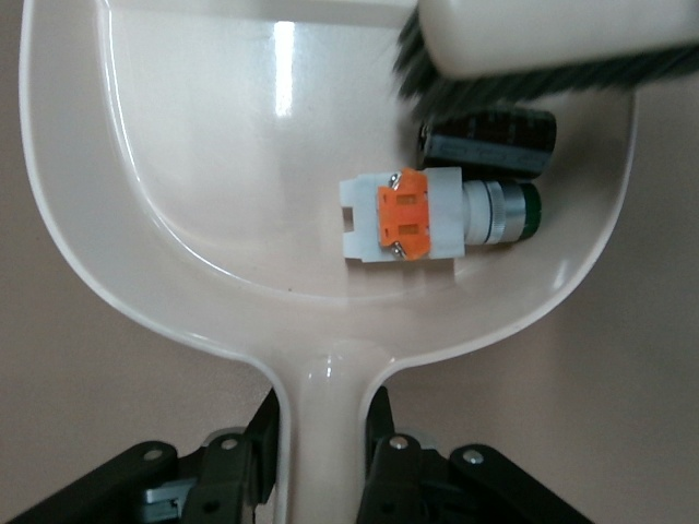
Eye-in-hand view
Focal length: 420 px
**depth of the spot at pixel (244, 430)**
0.128 metres

**depth of the spot at pixel (355, 399)**
0.140 metres

**depth of the dark block at (488, 141)**
0.179 metres

**depth of the dark bristles at (481, 82)**
0.115 metres

**depth of the spot at pixel (370, 281)**
0.199 metres

**depth of the spot at pixel (267, 469)**
0.127 metres

**Depth of the spot at pixel (42, 20) from the viewer?**
0.158 metres

**I want to know how far the spot at pixel (142, 452) is from the camera.**
0.110 metres

